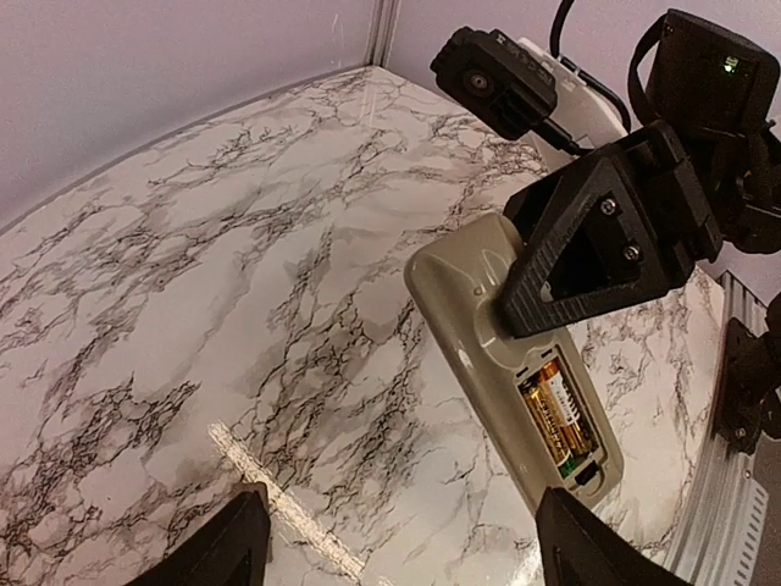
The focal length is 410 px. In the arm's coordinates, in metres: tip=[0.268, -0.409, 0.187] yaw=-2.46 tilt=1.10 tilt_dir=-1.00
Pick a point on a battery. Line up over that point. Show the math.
Battery: at (574, 427)
Where the gripper would land: (344, 553)
Gap right in the picture ≈ 0.074 m
Gap up in the picture ≈ 0.035 m
Picture right, in the arm's axes = (cos(yaw), sin(yaw)) = (cos(-2.46), sin(-2.46)) = (-0.777, -0.630)
Picture up, in the arm's axes = (-sin(yaw), cos(yaw)) = (0.630, -0.777)
Move = gap right * picture right + gap up * picture up = 0.074 * (-0.777, -0.630) + 0.035 * (0.630, -0.777) = (-0.035, -0.074) m
New position = tip + move = (0.268, -0.409) + (-0.035, -0.074) = (0.233, -0.483) m
Distance to move = sqrt((-0.035)^2 + (-0.074)^2) = 0.082 m
Lined up before the move (within 0.02 m)? 0.082 >= 0.02, so no
